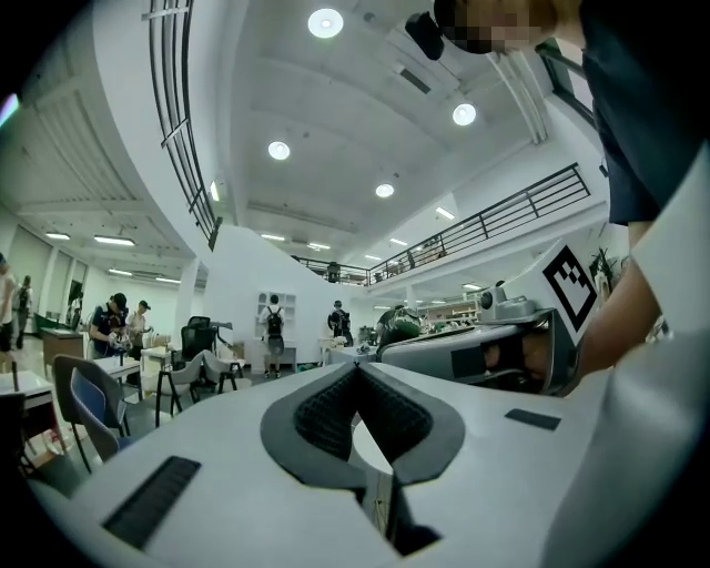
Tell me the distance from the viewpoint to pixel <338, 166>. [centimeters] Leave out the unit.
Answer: 504.9
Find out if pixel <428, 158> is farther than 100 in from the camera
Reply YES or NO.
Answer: YES
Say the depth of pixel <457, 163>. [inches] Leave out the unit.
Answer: 172.5
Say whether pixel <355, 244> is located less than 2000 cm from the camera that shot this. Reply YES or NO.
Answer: YES
